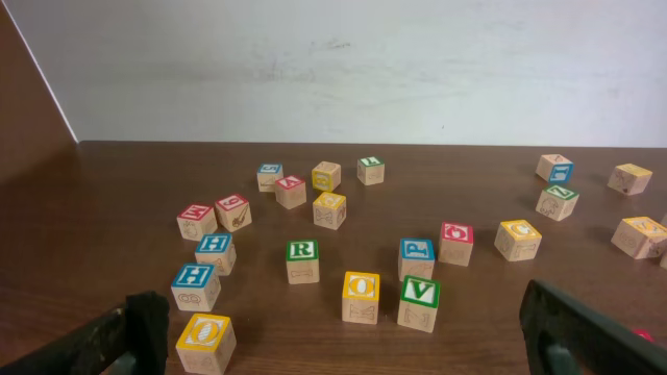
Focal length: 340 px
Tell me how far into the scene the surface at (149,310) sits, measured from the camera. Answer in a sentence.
Measured from the camera, the surface at (149,310) is 85 millimeters away.

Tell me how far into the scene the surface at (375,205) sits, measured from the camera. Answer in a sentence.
Measured from the camera, the surface at (375,205) is 447 millimeters away.

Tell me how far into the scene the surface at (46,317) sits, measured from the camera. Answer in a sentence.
Measured from the camera, the surface at (46,317) is 300 millimeters away.

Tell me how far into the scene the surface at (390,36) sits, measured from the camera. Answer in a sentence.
Measured from the camera, the surface at (390,36) is 530 millimeters away.

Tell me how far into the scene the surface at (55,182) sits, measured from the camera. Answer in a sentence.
Measured from the camera, the surface at (55,182) is 519 millimeters away.

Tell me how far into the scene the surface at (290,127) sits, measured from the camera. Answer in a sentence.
Measured from the camera, the surface at (290,127) is 622 millimeters away.

